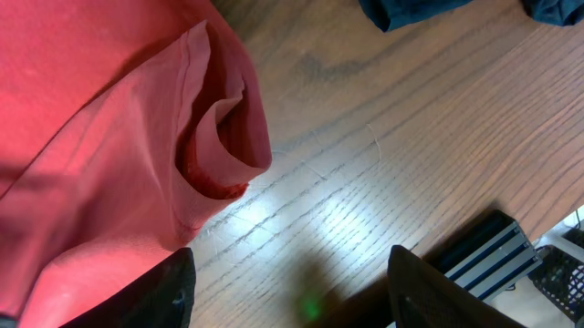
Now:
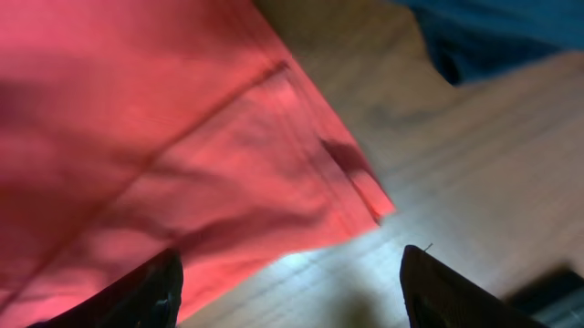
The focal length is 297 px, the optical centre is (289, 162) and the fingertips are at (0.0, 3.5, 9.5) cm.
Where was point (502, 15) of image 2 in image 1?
out of view
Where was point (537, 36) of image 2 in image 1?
out of view
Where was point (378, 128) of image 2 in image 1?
[310, 79]
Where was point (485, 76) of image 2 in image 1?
[414, 19]
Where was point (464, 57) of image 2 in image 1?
[392, 0]
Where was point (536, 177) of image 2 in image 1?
[465, 123]
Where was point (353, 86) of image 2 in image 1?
[281, 34]
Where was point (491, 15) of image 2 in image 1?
out of view
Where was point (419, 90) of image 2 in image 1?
[350, 37]
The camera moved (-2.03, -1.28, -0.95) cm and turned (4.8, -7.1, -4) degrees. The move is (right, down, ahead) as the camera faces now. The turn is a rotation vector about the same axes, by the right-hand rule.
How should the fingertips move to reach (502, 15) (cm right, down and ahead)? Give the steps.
In image 1: out of view, so can't triangulate
Depth ≈ 15.0 cm
Right of the camera ≈ 10.9 cm
Down from the camera ≈ -7.5 cm
Offset = (right, down, depth) - fingertips = (10.9, -7.5, 15.0) - (0.0, 3.5, 9.5) = (10.9, -11.0, 5.5) cm
Between the fingers? no
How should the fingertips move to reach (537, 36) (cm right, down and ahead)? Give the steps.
In image 1: out of view, so can't triangulate
Depth ≈ 15.8 cm
Right of the camera ≈ 13.4 cm
Down from the camera ≈ -6.8 cm
Offset = (right, down, depth) - fingertips = (13.4, -6.8, 15.8) - (0.0, 3.5, 9.5) = (13.4, -10.3, 6.3) cm
Between the fingers? no
